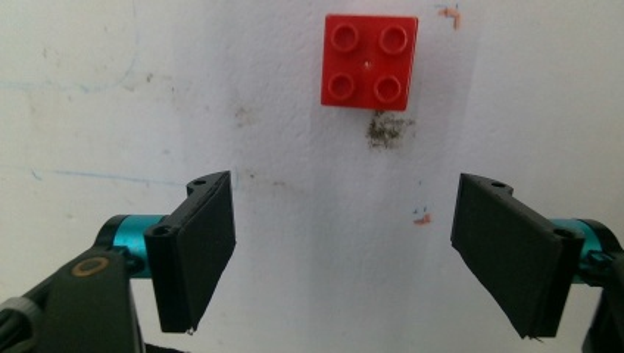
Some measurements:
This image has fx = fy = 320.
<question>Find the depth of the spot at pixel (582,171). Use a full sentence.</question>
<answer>The spot at pixel (582,171) has a depth from the camera of 147 mm.</answer>
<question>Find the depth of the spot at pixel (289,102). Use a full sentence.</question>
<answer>The spot at pixel (289,102) has a depth from the camera of 160 mm.</answer>
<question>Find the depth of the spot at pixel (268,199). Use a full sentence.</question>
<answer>The spot at pixel (268,199) has a depth from the camera of 179 mm.</answer>
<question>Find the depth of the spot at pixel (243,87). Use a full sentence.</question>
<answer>The spot at pixel (243,87) has a depth from the camera of 162 mm.</answer>
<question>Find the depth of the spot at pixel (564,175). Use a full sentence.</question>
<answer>The spot at pixel (564,175) has a depth from the camera of 149 mm.</answer>
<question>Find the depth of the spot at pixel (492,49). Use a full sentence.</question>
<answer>The spot at pixel (492,49) has a depth from the camera of 138 mm.</answer>
